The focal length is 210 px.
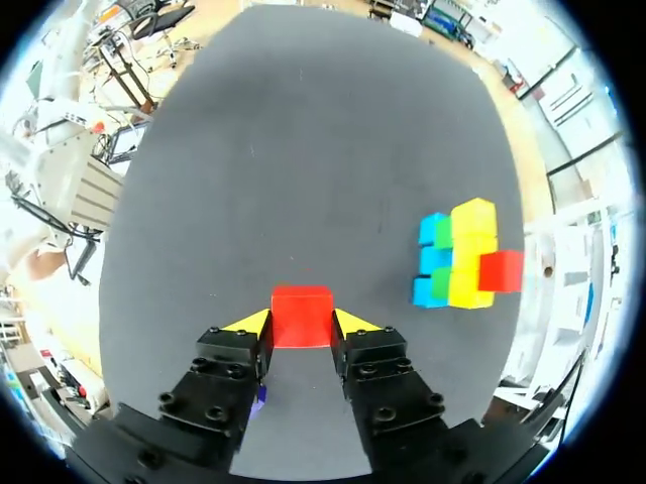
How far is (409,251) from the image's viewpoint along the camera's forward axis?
218 millimetres

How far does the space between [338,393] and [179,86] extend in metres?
0.48

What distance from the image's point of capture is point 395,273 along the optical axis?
21.2 cm

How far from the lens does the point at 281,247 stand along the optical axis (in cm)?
20.5

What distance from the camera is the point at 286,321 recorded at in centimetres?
10.4

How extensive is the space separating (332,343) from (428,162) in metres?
0.25

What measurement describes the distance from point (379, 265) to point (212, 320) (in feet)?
0.59

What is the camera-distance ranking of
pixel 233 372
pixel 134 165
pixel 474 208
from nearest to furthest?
pixel 233 372, pixel 474 208, pixel 134 165

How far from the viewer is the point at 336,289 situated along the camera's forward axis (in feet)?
0.67

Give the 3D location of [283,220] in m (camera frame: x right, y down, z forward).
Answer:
(-0.027, -0.015, 0.209)

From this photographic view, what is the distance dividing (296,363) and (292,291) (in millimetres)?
125

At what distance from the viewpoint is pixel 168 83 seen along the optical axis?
913mm

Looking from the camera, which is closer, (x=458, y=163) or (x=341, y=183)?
(x=341, y=183)

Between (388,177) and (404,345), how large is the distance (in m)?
0.20

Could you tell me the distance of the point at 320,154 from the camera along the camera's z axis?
0.23 metres

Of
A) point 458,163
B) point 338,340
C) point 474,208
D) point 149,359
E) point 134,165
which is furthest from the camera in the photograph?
point 458,163

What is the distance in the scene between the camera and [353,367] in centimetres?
6.7

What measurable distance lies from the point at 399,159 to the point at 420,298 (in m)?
0.17

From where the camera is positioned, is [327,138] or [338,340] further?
[327,138]

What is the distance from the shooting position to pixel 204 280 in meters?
0.19

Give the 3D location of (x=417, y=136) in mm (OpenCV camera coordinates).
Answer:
(148, -136, 245)

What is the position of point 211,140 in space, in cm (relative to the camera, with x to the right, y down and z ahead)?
(-11.6, -11.2, 21.5)

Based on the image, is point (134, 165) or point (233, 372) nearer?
point (233, 372)
